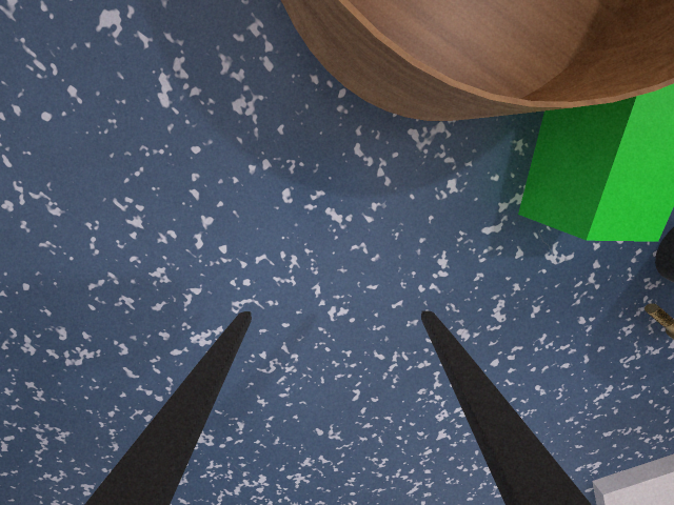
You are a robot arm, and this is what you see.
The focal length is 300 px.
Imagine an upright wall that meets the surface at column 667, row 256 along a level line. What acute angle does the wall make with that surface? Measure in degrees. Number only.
6

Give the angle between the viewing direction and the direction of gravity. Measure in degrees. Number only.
21

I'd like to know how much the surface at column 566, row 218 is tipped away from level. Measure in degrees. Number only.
90

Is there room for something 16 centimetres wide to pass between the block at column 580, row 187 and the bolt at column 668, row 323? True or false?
false

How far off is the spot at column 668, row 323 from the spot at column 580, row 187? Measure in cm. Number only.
16

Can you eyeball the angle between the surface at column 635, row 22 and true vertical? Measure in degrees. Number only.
1

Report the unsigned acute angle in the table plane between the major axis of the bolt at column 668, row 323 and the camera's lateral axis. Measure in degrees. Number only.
36

